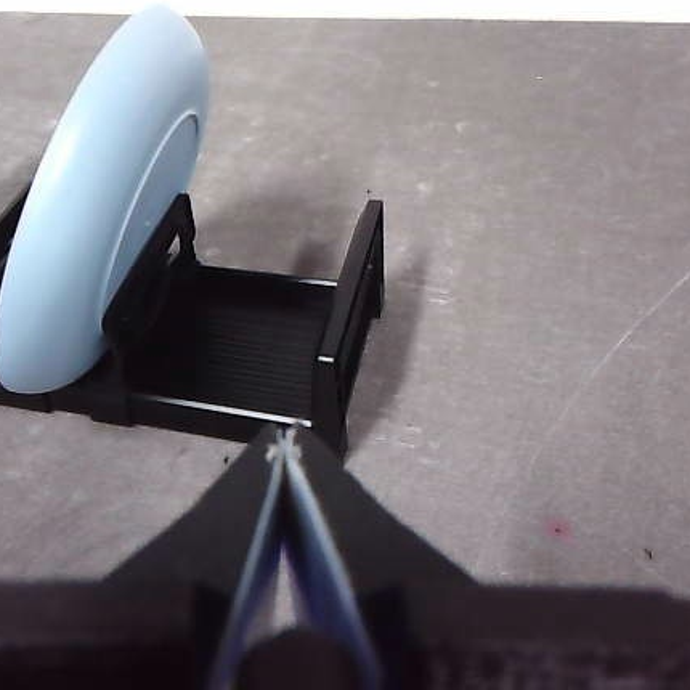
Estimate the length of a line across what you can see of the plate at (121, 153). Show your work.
Physical size ≈ 18.0 cm
Edges: (6, 388), (188, 24)
Apparent size = √((188 - 6)² + (388 - 24)²) = 407 px
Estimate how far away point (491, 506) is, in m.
0.336
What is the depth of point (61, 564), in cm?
33.4
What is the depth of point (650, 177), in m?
0.499
